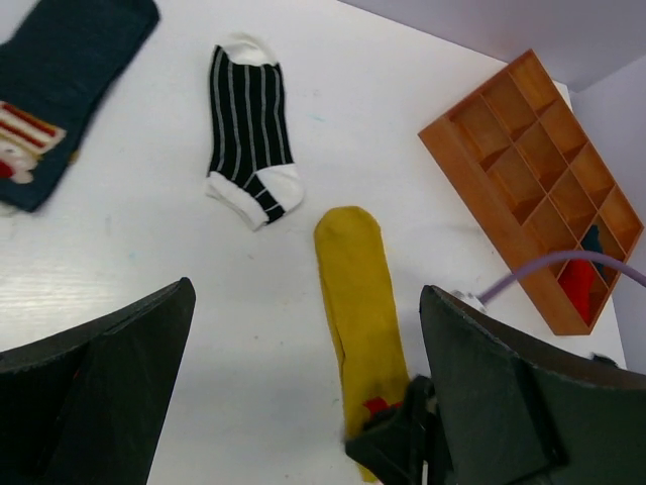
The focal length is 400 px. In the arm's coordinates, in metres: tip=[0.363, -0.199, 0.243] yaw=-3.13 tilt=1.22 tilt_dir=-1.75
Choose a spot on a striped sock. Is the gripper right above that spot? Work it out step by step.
Striped sock: at (254, 177)
Where the gripper would land: (193, 331)
Gap right in the image ≈ 0.041 m
Gap up in the image ≈ 0.149 m
Image right, in the arm's axes = (cos(yaw), sin(yaw)) = (cos(-3.13), sin(-3.13)) = (-1.000, -0.012)
Image up, in the arm's axes = (-sin(yaw), cos(yaw)) = (0.012, -1.000)
Move = gap right × image right + gap up × image up = 0.041 × (-1.000, -0.012) + 0.149 × (0.012, -1.000) = (-0.039, -0.149) m
Target = tip + move = (0.363, -0.199) + (-0.039, -0.149) = (0.324, -0.348) m
Length of the move = √((-0.039)² + (-0.149)²) = 0.154 m
Lined up (within 0.02 m)? 0.154 ≥ 0.02, so no
